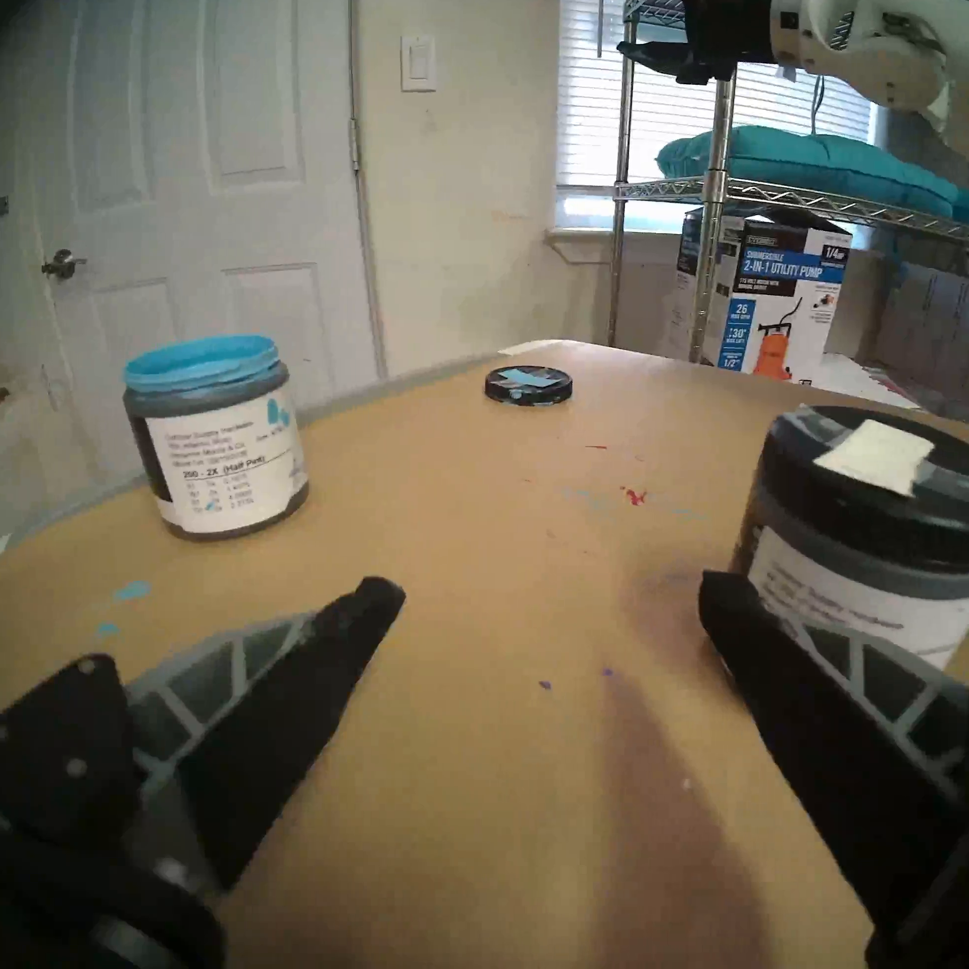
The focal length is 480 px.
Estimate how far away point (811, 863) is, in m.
0.100
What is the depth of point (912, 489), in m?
0.103
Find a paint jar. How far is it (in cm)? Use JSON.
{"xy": [207, 404], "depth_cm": 17.5}
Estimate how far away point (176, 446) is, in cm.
17.7
